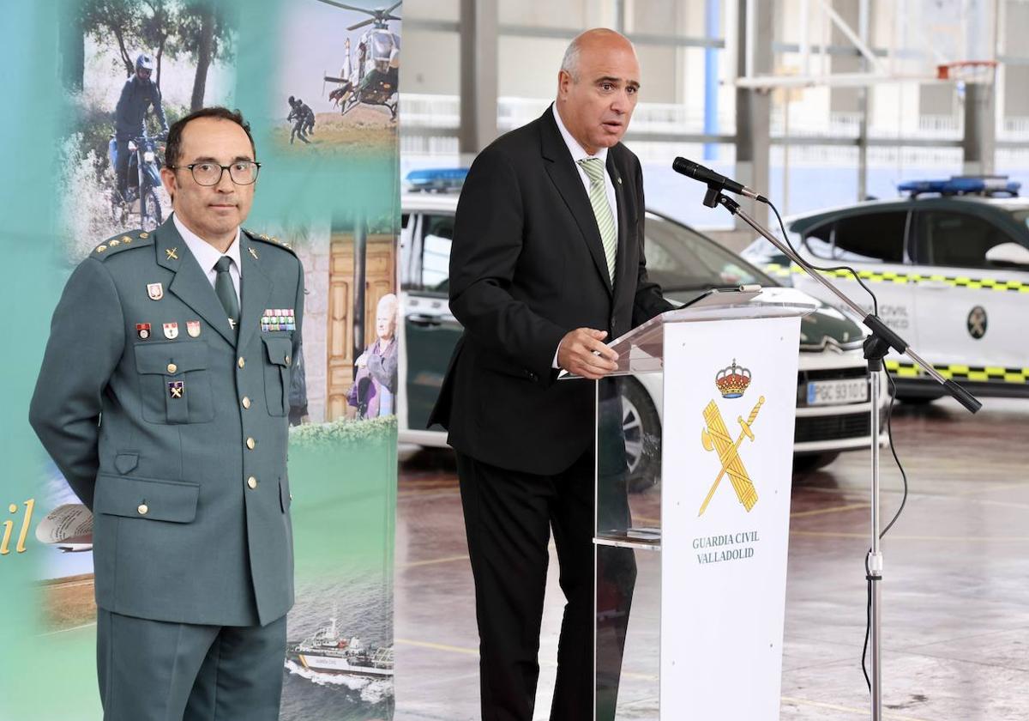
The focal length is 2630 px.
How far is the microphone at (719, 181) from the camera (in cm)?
568.3
